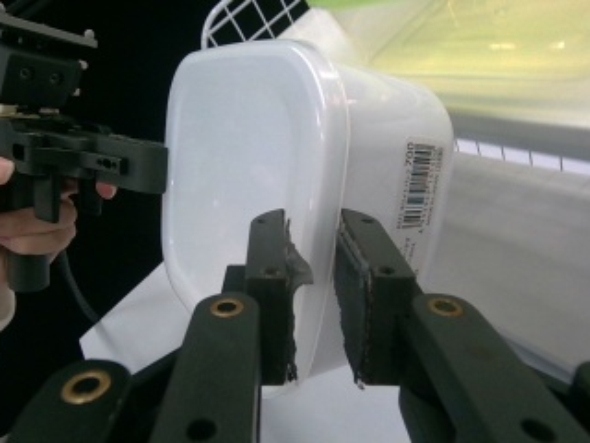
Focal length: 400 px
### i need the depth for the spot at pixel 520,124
15.1 cm.

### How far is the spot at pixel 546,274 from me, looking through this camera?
29.5 cm.

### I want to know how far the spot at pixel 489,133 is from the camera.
16.7 cm.

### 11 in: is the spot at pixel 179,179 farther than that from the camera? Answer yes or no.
No.

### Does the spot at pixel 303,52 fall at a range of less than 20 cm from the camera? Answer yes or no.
Yes.

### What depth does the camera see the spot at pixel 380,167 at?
12.5 cm.

